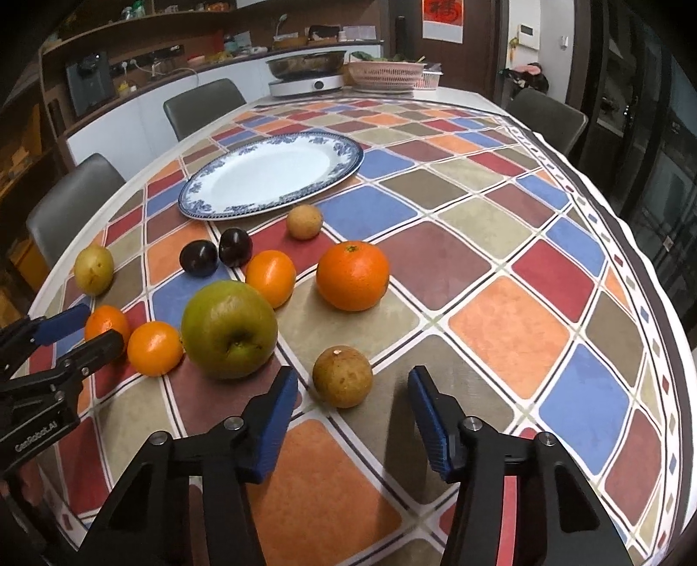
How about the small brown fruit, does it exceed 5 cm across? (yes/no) No
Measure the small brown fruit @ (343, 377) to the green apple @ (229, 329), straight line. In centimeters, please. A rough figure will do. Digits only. 5
